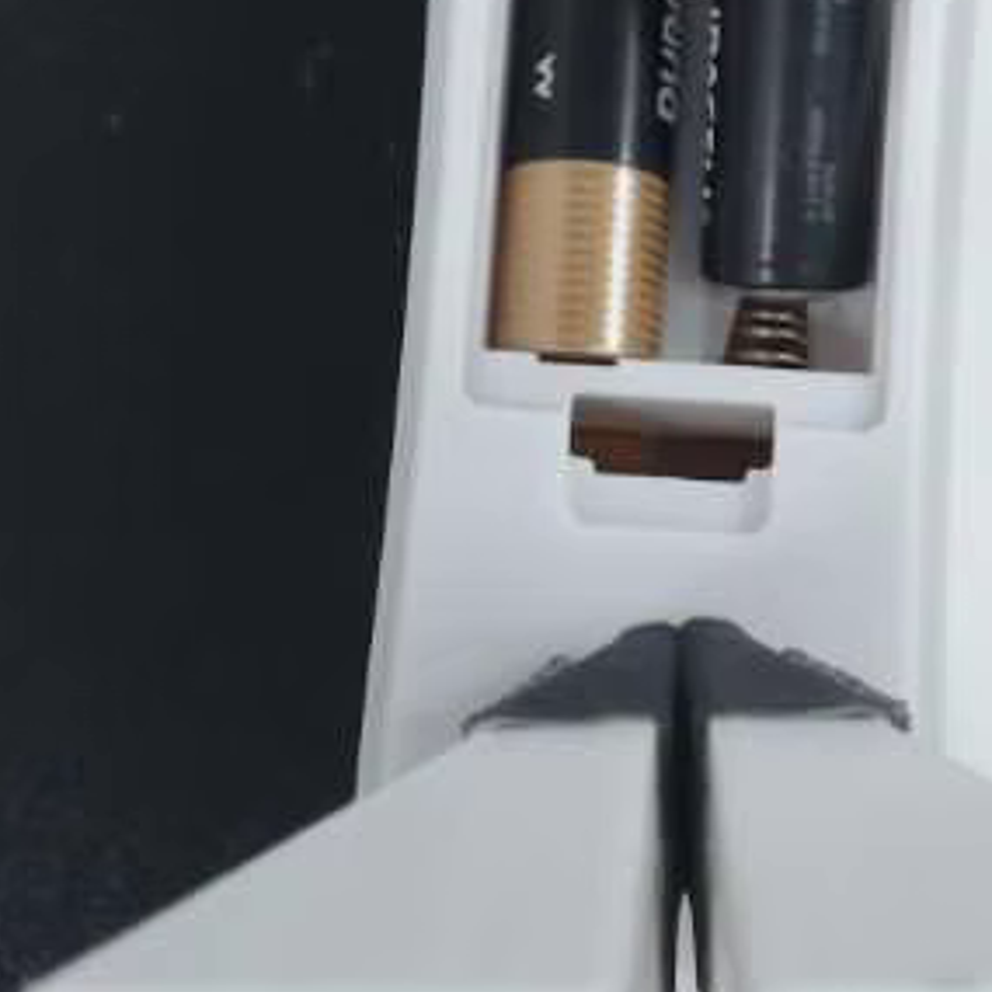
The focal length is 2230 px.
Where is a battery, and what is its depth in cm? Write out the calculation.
Pixel: (596, 22)
Opposite edges: (509, 48), (683, 61)
Size in the image = sqrt((683 - 509)^2 + (61 - 48)^2) = 174 px
Actual size: about 1.4 cm
Depth = focal length * actual size / size in the image = 2230 * 1.4 / 174 = 17.9 cm
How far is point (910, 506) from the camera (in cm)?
16.4
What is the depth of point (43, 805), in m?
0.19
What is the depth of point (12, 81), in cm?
19.5
